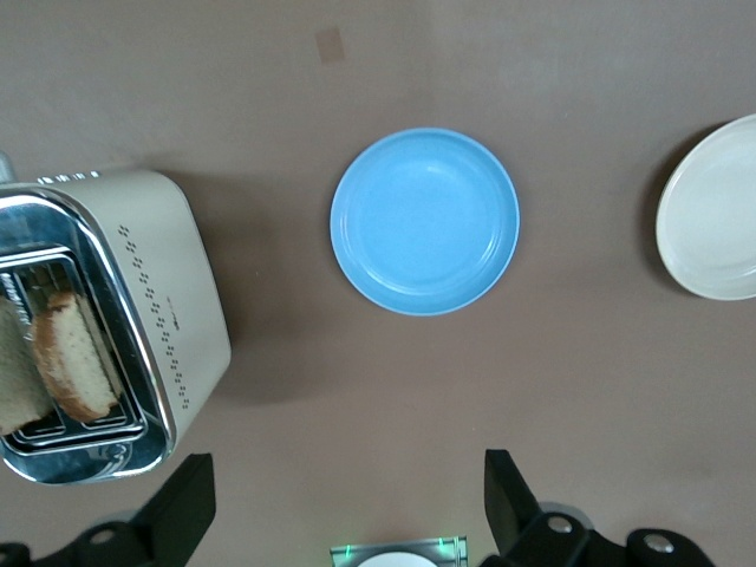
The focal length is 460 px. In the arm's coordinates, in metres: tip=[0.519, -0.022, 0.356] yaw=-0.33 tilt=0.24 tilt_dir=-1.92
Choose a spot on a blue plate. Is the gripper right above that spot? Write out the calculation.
Blue plate: at (427, 212)
Going straight down, the gripper lands at: (373, 239)
Error right in the picture ≈ 0.059 m
Error up in the picture ≈ 0.028 m
Picture right, in the arm's axes = (cos(yaw), sin(yaw)) = (cos(-0.33), sin(-0.33)) = (0.946, -0.324)
Picture up, in the arm's axes = (-sin(yaw), cos(yaw)) = (0.324, 0.946)
Move = error right × picture right + error up × picture up = 0.059 × (0.946, -0.324) + 0.028 × (0.324, 0.946) = (0.065, 0.007) m
Goal = tip + move = (0.519, -0.022) + (0.065, 0.007) = (0.584, -0.015) m
Distance to move = √(0.065² + 0.007²) = 0.065 m
Lined up (within 0.02 m)? 0.065 ≥ 0.02, so no
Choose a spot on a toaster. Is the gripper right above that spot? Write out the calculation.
Toaster: at (111, 239)
Going straight down, the gripper lands at: (373, 239)
Error right in the picture ≈ -0.190 m
Error up in the picture ≈ 0.040 m
Picture right, in the arm's axes = (cos(yaw), sin(yaw)) = (cos(-0.33), sin(-0.33)) = (0.946, -0.324)
Picture up, in the arm's axes = (-sin(yaw), cos(yaw)) = (0.324, 0.946)
Move = error right × picture right + error up × picture up = -0.190 × (0.946, -0.324) + 0.040 × (0.324, 0.946) = (-0.167, 0.099) m
Goal = tip + move = (0.519, -0.022) + (-0.167, 0.099) = (0.352, 0.077) m
Distance to move = √((-0.167)² + 0.099²) = 0.194 m
Lined up (within 0.02 m)? 0.194 ≥ 0.02, so no
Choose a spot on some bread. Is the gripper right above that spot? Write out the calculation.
Bread: at (69, 363)
Going straight down, the gripper lands at: (373, 239)
Error right in the picture ≈ -0.213 m
Error up in the picture ≈ -0.039 m
Picture right, in the arm's axes = (cos(yaw), sin(yaw)) = (cos(-0.33), sin(-0.33)) = (0.946, -0.324)
Picture up, in the arm's axes = (-sin(yaw), cos(yaw)) = (0.324, 0.946)
Move = error right × picture right + error up × picture up = -0.213 × (0.946, -0.324) + (-0.039) × (0.324, 0.946) = (-0.214, 0.032) m
Goal = tip + move = (0.519, -0.022) + (-0.214, 0.032) = (0.305, 0.010) m
Distance to move = √((-0.214)² + 0.032²) = 0.216 m
Lined up (within 0.02 m)? 0.216 ≥ 0.02, so no
